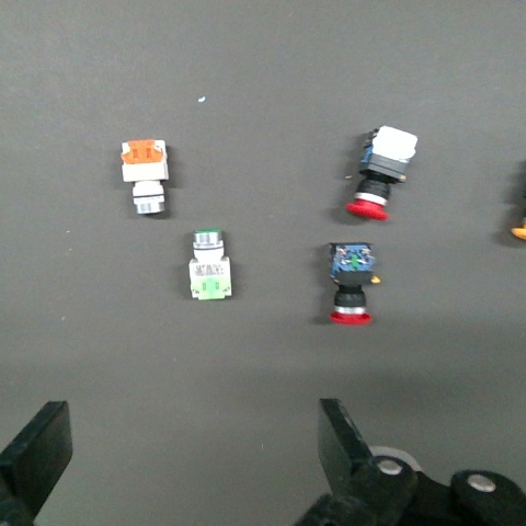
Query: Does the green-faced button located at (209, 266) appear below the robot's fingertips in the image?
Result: no
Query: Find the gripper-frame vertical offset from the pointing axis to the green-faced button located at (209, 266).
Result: up by 4 centimeters
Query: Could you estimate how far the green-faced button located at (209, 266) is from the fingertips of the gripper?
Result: about 23 centimeters
